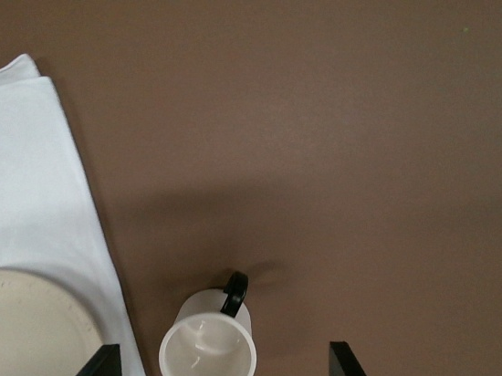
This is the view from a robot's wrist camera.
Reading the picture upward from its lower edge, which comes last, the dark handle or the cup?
the dark handle
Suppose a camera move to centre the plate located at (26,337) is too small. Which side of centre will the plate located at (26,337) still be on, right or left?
left
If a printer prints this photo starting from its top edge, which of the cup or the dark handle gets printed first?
the dark handle
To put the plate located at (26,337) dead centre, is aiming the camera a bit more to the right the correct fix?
no
